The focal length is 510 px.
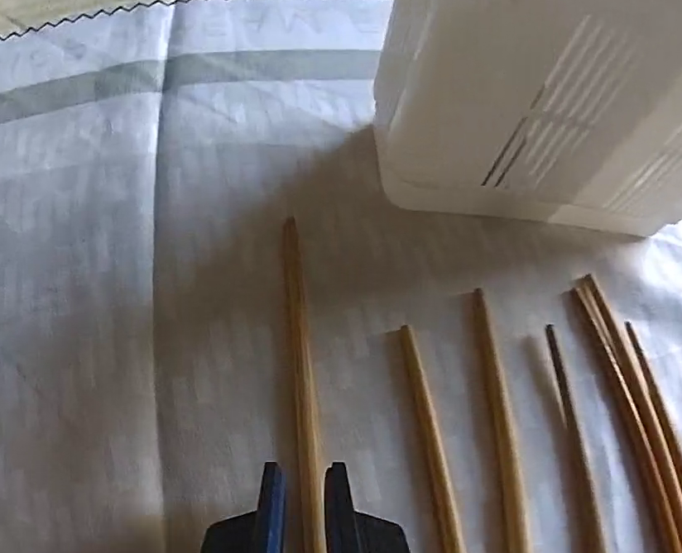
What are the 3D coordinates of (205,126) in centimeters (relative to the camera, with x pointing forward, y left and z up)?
(18.8, 5.1, 6.0)

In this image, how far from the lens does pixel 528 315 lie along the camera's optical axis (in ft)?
0.56

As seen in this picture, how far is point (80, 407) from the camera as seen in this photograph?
5.24 inches

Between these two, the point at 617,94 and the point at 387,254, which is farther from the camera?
the point at 387,254

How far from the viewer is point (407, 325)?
160 mm

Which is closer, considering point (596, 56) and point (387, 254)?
point (596, 56)

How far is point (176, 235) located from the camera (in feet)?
0.54

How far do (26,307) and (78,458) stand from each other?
54 millimetres

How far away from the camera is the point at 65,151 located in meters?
0.17

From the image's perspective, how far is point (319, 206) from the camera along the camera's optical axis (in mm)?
178

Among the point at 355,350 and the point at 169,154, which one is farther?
the point at 169,154

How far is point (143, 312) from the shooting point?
0.493 ft

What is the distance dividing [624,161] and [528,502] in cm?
11.7

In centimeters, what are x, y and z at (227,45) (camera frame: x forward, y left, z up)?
(21.4, 4.9, 10.8)

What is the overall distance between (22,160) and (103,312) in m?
0.08

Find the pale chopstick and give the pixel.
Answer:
(310, 475)

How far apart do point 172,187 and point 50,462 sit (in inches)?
3.99

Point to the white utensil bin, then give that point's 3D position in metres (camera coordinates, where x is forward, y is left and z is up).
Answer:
[596, 63], at (0.114, -0.067, 0.058)

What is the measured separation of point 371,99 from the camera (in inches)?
8.19
